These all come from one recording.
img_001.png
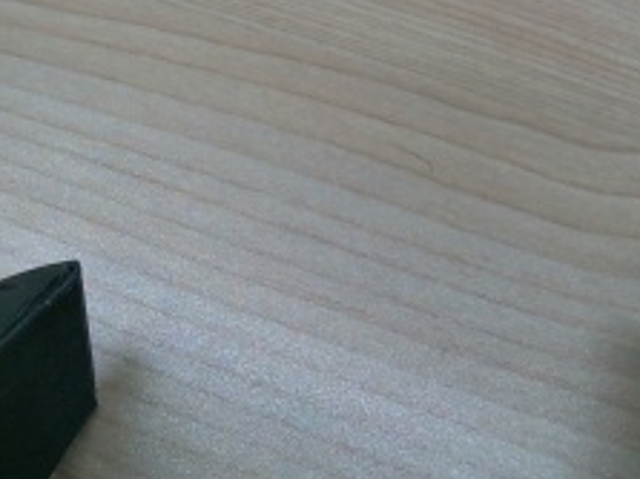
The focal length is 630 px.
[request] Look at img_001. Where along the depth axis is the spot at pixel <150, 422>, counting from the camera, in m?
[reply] ~0.096 m
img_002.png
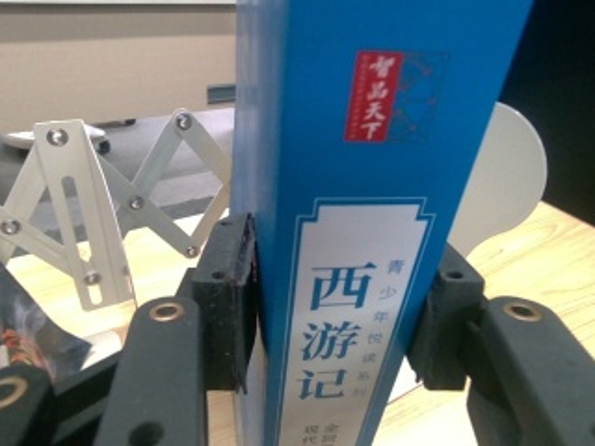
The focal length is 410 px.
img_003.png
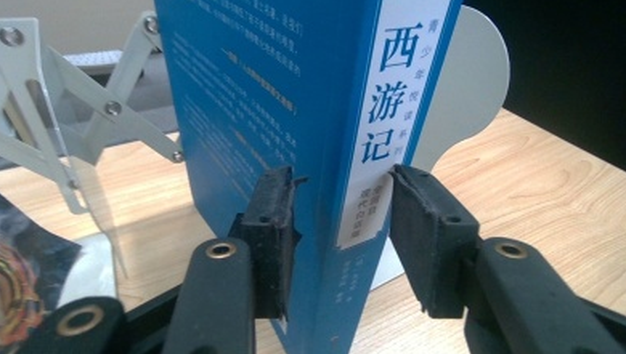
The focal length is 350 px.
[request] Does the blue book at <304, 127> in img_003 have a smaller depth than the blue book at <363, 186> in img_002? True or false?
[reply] false
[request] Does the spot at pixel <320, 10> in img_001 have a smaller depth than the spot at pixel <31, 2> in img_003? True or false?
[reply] true
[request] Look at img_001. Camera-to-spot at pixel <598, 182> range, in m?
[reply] ~0.115 m
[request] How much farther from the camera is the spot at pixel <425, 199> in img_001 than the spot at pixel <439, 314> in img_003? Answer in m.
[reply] 0.035 m
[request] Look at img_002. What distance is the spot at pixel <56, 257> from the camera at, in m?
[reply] ~0.242 m
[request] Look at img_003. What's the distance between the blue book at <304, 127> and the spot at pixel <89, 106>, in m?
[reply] ~0.200 m
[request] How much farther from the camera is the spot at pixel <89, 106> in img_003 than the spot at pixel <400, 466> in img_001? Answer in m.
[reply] 0.131 m
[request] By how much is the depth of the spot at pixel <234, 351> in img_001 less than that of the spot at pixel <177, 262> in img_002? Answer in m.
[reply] 0.250 m
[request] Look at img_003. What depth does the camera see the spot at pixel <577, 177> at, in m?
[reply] ~0.375 m
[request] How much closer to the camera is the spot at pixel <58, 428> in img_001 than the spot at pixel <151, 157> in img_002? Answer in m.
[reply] 0.164 m
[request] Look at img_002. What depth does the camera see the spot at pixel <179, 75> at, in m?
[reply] ~1.347 m
